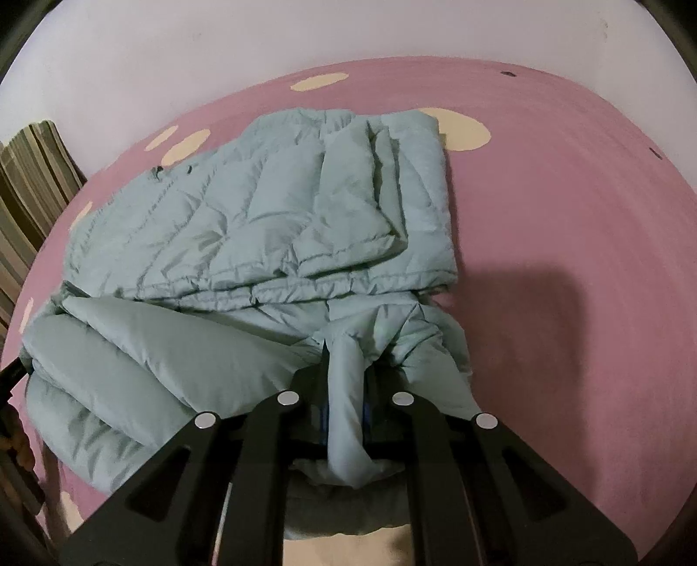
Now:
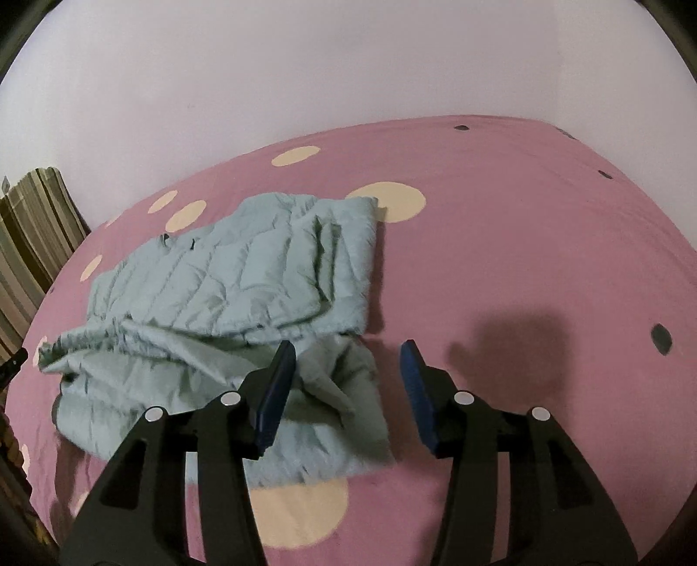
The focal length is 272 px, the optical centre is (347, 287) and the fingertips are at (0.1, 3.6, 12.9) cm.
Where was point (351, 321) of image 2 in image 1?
[438, 269]
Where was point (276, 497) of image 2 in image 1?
[311, 547]
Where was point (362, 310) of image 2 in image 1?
[451, 253]
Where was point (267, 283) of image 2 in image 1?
[290, 210]
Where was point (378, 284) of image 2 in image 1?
[455, 223]
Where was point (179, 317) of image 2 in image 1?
[157, 261]
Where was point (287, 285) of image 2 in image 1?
[323, 211]
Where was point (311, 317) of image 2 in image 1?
[373, 260]
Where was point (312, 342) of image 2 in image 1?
[369, 306]
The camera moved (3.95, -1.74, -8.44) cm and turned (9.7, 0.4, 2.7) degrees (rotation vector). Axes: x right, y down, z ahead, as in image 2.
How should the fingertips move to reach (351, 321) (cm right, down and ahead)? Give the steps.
In image 1: (438, 269)
Lens distortion: small
Without the rotation = (438, 269) rotated by (-9.7, -0.4, -2.7) degrees = (436, 311)
Shift in x = 436 - 351 = 85 px
Pixels from centre = 436 - 347 = 89 px
Depth = (focal length * move right - pixels from centre * move ahead) / shift = (272 * 3.95 - 89 * (-8.44)) / 85 = (1074.4 - (-751.16)) / 85 = 1825.56 / 85 = 21.5 cm
Right of the camera = (x - centre x) * depth / focal length = (351 - 347) * 21.5 / 272 = 0.3 cm
Down from the camera = (y - centre y) * depth / focal length = (321 - 287) * 21.5 / 272 = 2.7 cm
Offset = (right, down, depth) - fingertips = (0.3, 2.7, 21.5) - (0.1, 3.6, 12.9) = (0.2, -0.9, 8.6) cm
Between the fingers? no
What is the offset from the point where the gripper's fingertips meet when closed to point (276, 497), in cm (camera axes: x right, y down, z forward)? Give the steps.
In image 1: (311, 547)
Lens distortion: too large to triangulate
Estimated depth ≈ 14.2 cm
Right of the camera ≈ -4.9 cm
Down from the camera ≈ 14.6 cm
Offset = (right, down, depth) - fingertips = (-4.9, 14.6, 14.2) - (0.1, 3.6, 12.9) = (-5.0, 11.0, 1.3) cm
Between the fingers? no
